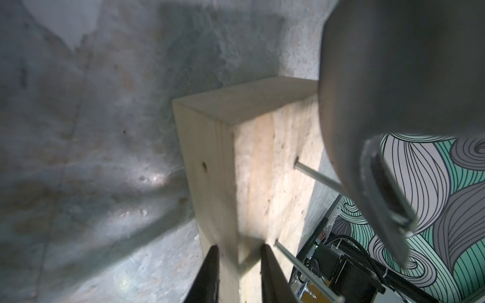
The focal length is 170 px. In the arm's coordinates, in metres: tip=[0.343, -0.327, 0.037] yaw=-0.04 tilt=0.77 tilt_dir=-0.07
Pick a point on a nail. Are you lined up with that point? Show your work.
Nail: pixel (288, 255)
Where the gripper would land if it went straight down: (239, 250)
Gap right in the picture ≈ 0.023 m
Gap up in the picture ≈ -0.009 m
Picture right, in the arm's axes = (cos(yaw), sin(yaw)) = (cos(-0.04), sin(-0.04)) = (0.999, -0.040)
Picture up, in the arm's axes = (-sin(yaw), cos(yaw)) = (0.040, 0.999)
Move = gap right × picture right + gap up × picture up = 0.023 × (0.999, -0.040) + (-0.009) × (0.040, 0.999) = (0.023, -0.010) m
Target = tip + move = (0.343, -0.327) + (0.023, -0.010) = (0.366, -0.337) m
Distance to move = √(0.023² + (-0.010)²) = 0.025 m
Lined up (within 0.02 m)? 0.025 ≥ 0.02, so no
